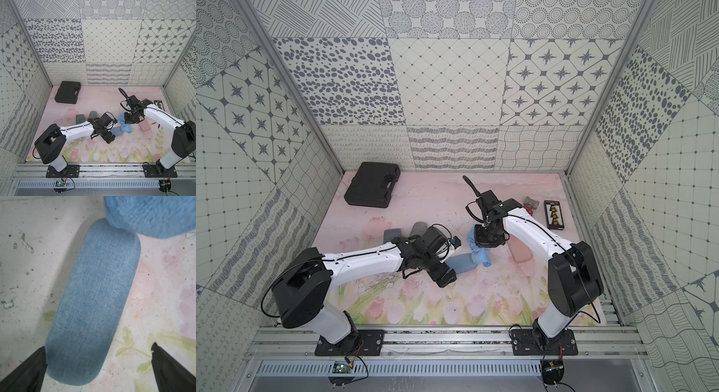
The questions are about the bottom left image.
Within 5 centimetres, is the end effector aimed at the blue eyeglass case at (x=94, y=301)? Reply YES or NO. YES
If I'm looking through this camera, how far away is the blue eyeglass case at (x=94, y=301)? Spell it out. ten centimetres
